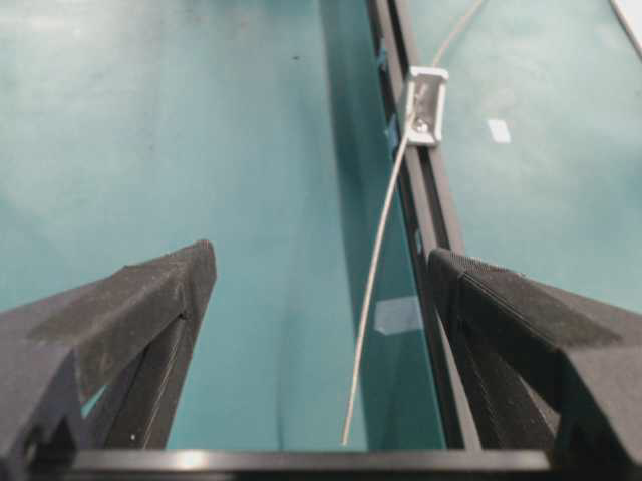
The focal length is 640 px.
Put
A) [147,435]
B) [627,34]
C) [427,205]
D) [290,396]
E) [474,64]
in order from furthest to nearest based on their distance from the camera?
[627,34] → [474,64] → [427,205] → [290,396] → [147,435]

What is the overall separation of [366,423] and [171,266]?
0.528ft

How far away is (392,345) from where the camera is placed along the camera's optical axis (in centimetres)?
29.7

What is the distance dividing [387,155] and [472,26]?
0.154m

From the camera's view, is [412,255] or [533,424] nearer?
[533,424]

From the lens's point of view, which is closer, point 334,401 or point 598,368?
point 598,368

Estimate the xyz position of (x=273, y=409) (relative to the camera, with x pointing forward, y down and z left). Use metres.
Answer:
(0.272, 0.074, 0.016)

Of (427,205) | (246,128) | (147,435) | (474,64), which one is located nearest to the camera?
(147,435)

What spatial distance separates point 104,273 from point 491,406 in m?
0.213

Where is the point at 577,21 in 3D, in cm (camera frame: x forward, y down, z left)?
(47.9, -16.2, -20.1)

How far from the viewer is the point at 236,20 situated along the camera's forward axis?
420 mm

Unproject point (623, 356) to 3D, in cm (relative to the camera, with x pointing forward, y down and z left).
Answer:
(9.5, 1.8, -4.7)

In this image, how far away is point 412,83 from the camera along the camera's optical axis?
319 millimetres

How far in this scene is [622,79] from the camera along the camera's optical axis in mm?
443

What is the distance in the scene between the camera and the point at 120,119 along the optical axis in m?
0.354

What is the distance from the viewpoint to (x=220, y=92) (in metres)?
0.378

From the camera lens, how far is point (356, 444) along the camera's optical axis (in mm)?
268

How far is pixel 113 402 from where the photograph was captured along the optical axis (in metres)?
0.130

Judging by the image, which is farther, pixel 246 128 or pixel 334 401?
pixel 246 128

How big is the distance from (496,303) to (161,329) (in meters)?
0.067

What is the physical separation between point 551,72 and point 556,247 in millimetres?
153

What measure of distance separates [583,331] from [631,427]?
0.091 ft

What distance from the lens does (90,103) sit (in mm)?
358
